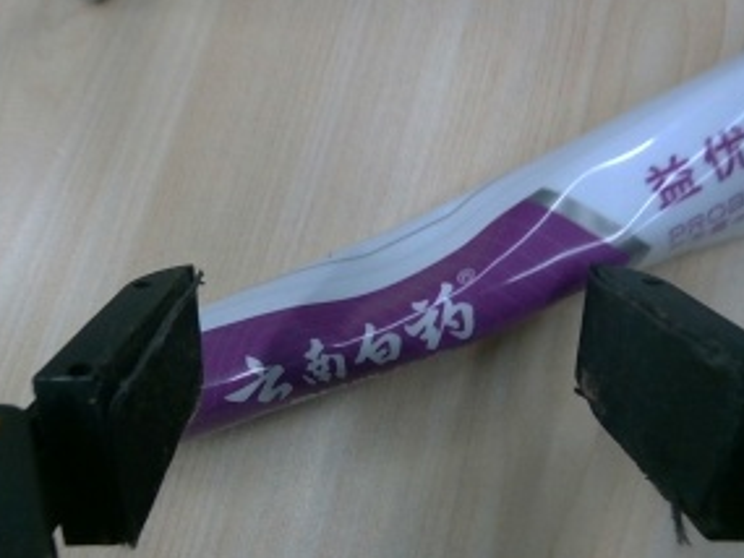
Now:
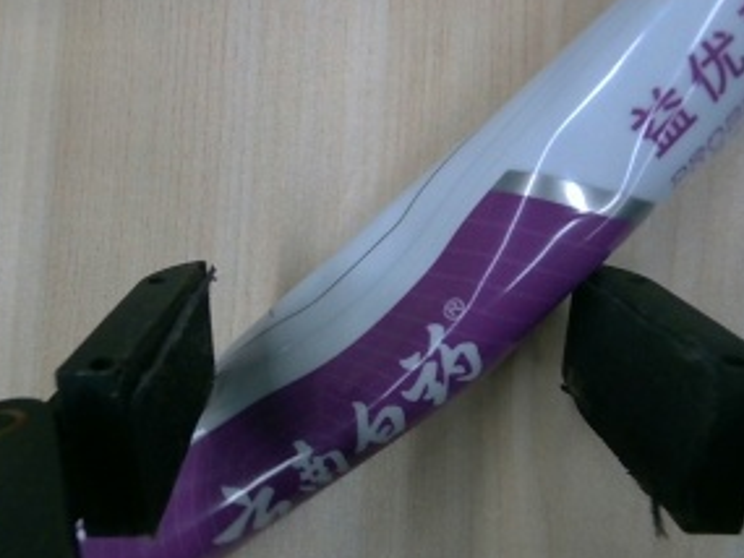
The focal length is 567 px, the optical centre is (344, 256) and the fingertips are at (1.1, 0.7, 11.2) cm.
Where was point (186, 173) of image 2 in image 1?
[278, 139]
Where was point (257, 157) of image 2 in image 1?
[334, 136]
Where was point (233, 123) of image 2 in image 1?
[323, 109]
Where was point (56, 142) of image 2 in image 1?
[187, 103]
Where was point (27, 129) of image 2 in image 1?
[169, 91]
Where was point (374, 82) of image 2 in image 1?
[438, 93]
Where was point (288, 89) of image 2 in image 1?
[370, 89]
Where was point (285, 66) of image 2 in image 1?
[372, 71]
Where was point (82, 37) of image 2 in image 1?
[227, 31]
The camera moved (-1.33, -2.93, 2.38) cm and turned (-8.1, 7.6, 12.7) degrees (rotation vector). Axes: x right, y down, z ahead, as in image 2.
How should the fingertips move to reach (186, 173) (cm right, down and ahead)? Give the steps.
Match in image 1: (278, 139)
Lens distortion: small
Without the rotation = (278, 139) rotated by (8.1, -7.6, -12.7) degrees = (161, 76)
Disparity in y = 76 − 173 = -97 px
Pixels from centre = 76 − 256 = -180 px
Depth = (focal length × move down − pixels from centre × move ahead) ÷ disparity = (567 × (-2.93) − (-180) × 2.38) ÷ (-97) = (-1661.31 − (-428.4)) ÷ (-97) = -1232.91 ÷ (-97) = 12.7 cm
Right of the camera = (x − centre x) × depth ÷ focal length = (186 − 344) × 12.7 ÷ 567 = -3.5 cm
Down from the camera = (y − centre y) × depth ÷ focal length = (173 − 256) × 12.7 ÷ 567 = -1.9 cm
Offset = (right, down, depth) − fingertips = (-3.5, -1.9, 12.7) − (1.1, 0.7, 11.2) = (-4.6, -2.6, 1.5) cm
Between the fingers? no
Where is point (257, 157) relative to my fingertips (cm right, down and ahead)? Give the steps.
Match in image 1: (334, 136)
Lens distortion: small
Without the rotation = (334, 136) rotated by (8.1, -7.6, -12.7) degrees = (220, 61)
Disparity in y = 61 − 157 = -96 px
Pixels from centre = 61 − 256 = -195 px
Depth = (focal length × move down − pixels from centre × move ahead) ÷ disparity = (567 × (-2.93) − (-195) × 2.38) ÷ (-96) = (-1661.31 − (-464.1)) ÷ (-96) = -1197.21 ÷ (-96) = 12.5 cm
Right of the camera = (x − centre x) × depth ÷ focal length = (257 − 344) × 12.5 ÷ 567 = -1.9 cm
Down from the camera = (y − centre y) × depth ÷ focal length = (157 − 256) × 12.5 ÷ 567 = -2.2 cm
Offset = (right, down, depth) − fingertips = (-1.9, -2.2, 12.5) − (1.1, 0.7, 11.2) = (-3.0, -2.9, 1.3) cm
Between the fingers? no
